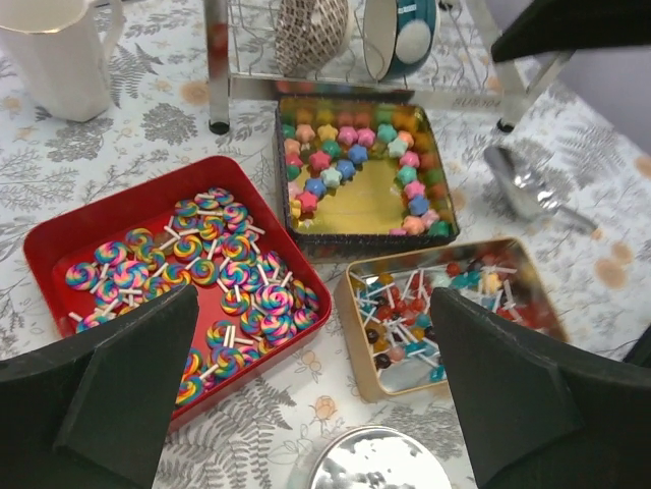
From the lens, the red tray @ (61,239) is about 332 mm away.
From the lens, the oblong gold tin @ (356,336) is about 339 mm away.
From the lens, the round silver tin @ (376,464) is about 229 mm away.
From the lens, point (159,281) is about 347 mm away.
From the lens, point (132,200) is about 346 mm away.
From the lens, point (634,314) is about 442 mm away.
